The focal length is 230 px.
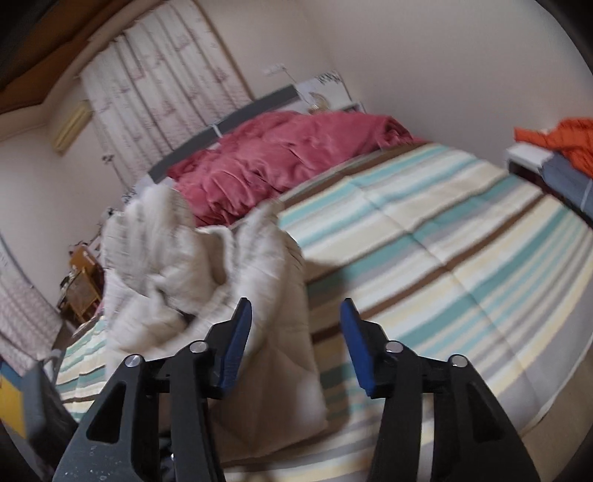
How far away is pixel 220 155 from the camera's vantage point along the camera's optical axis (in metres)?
1.92

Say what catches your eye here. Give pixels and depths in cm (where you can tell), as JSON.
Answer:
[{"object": "crumpled pink duvet", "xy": [288, 155], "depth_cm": 64.1}, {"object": "small wooden stand", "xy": [84, 284]}, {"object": "striped sheet", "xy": [445, 240], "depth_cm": 24.0}, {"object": "orange garment", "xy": [566, 145]}]

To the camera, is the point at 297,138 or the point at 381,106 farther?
the point at 381,106

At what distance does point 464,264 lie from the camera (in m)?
0.20

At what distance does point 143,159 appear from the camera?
2100 millimetres

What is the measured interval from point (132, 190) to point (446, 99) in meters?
3.18

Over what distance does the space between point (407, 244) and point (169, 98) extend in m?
2.71

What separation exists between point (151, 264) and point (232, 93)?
250.4 centimetres

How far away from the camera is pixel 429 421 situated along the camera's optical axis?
11.4 centimetres

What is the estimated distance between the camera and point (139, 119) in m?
1.82

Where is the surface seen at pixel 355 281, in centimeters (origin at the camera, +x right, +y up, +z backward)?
(7.1, -4.0, -26.5)

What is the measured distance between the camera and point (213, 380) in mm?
67

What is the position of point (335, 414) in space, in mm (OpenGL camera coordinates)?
(34, -146, -159)

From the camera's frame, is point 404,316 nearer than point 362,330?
No

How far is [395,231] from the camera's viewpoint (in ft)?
0.96

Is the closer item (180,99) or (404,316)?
(404,316)

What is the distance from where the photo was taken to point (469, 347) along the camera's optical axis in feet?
0.47

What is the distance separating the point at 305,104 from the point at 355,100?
0.56m
